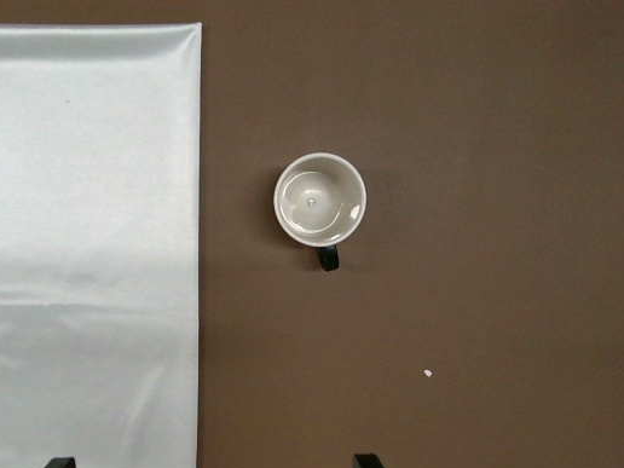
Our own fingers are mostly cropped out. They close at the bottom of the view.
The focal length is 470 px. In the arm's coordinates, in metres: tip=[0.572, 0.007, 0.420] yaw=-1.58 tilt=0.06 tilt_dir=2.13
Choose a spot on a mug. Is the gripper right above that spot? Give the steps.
Mug: pixel (319, 200)
Where the gripper would land: (252, 290)
Gap right in the picture ≈ 0.082 m
Gap up in the picture ≈ 0.109 m
Picture right, in the arm's axes = (cos(yaw), sin(yaw)) = (cos(-1.58), sin(-1.58)) = (-0.009, -1.000)
Picture up, in the arm's axes = (-sin(yaw), cos(yaw)) = (1.000, -0.009)
Move = gap right · picture right + gap up · picture up = 0.082 · (-0.009, -1.000) + 0.109 · (1.000, -0.009) = (0.108, -0.083) m
New position = tip + move = (0.572, 0.007) + (0.108, -0.083) = (0.680, -0.076) m
Length of the move = √(0.108² + (-0.083)²) = 0.136 m
Lined up (within 0.02 m)? 0.136 ≥ 0.02, so no
